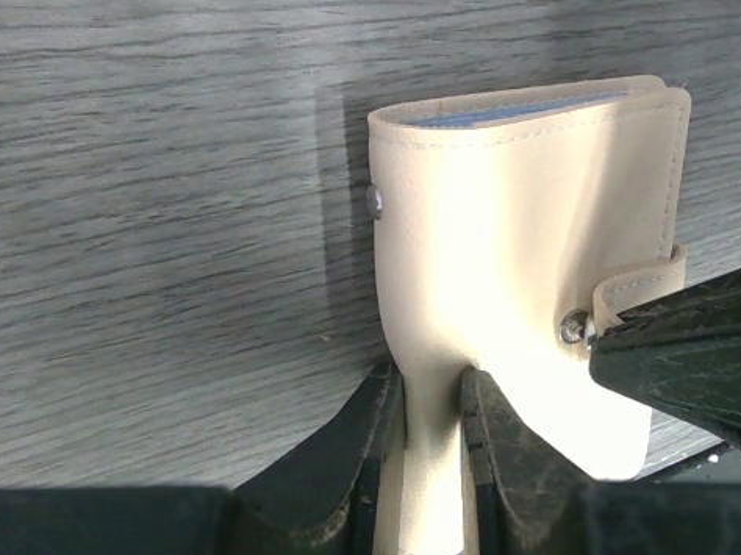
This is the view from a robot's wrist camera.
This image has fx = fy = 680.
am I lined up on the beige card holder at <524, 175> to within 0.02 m No
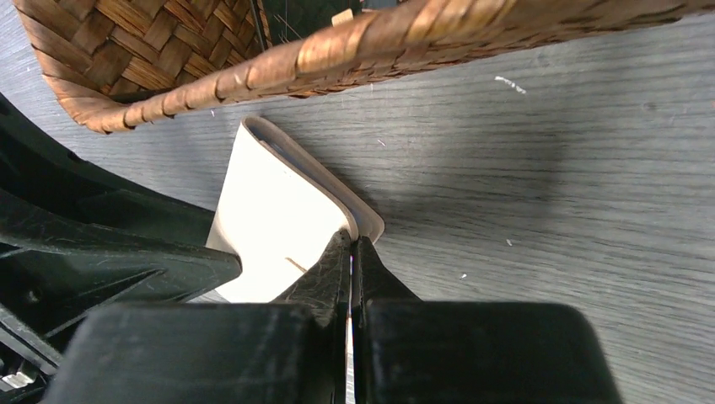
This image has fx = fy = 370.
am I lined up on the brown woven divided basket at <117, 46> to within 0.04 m No
